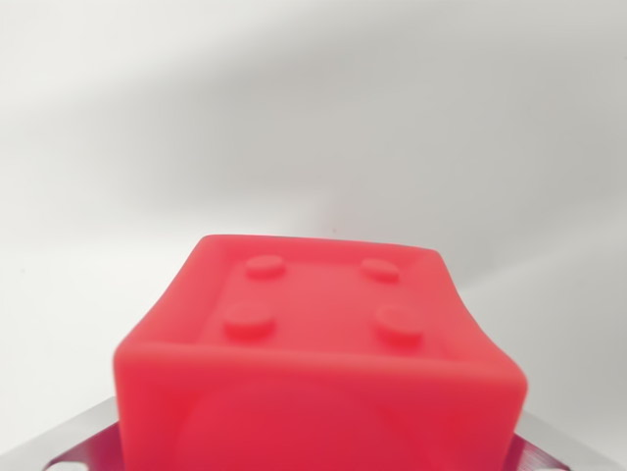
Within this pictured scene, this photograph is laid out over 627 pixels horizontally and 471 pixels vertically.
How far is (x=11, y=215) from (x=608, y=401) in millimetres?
231

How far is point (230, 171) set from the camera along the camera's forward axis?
0.551 feet

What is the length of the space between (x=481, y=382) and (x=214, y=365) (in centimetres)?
3.5

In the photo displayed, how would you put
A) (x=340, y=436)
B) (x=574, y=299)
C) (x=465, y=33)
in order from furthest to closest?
(x=574, y=299) → (x=465, y=33) → (x=340, y=436)

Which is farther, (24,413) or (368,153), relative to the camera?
(24,413)

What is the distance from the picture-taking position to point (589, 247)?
175 millimetres

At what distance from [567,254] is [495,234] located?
2.7 cm

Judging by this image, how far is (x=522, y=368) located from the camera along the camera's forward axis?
18.9cm

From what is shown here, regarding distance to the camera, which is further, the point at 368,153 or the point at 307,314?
the point at 368,153

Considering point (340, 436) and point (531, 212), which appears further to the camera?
point (531, 212)

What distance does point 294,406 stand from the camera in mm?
67

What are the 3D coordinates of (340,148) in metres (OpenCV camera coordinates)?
(0.007, -0.029, 0.165)

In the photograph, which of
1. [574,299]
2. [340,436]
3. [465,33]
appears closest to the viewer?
[340,436]

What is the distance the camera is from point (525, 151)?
0.541 feet

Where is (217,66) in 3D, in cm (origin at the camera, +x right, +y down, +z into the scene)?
(-3.3, -5.4, 15.8)

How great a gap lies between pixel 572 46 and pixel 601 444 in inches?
5.99

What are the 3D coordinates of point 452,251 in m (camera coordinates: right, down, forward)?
(0.047, 0.005, 0.176)

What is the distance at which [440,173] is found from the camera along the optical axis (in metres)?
0.167

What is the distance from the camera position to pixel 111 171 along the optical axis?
169mm

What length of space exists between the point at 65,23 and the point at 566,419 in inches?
8.93

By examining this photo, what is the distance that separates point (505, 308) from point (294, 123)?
10.1 centimetres

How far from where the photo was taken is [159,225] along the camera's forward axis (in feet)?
0.571

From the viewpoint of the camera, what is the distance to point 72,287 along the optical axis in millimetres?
181
